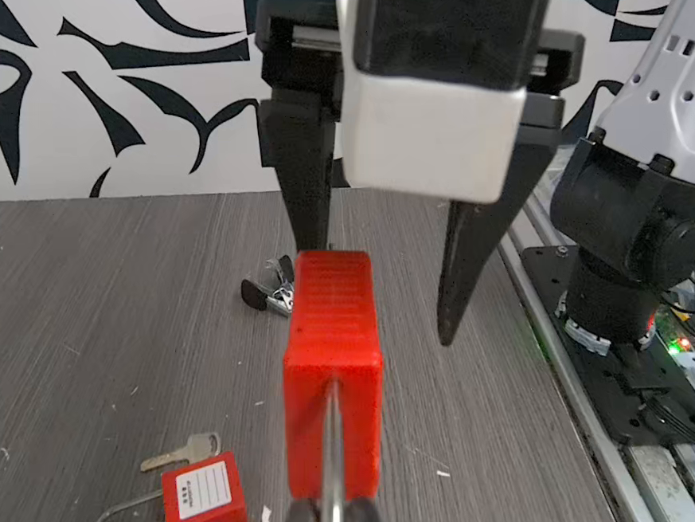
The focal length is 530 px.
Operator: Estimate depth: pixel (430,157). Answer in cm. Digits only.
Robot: 9.6
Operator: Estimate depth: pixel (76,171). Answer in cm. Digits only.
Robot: 68.5
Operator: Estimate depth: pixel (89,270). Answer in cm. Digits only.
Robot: 52.6
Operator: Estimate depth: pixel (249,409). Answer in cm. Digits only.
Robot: 39.7
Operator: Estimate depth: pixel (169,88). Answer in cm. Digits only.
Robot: 62.9
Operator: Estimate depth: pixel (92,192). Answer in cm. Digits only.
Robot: 70.4
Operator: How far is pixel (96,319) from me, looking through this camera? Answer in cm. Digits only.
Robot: 47.3
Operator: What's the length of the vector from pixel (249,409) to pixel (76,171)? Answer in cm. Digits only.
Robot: 45.7
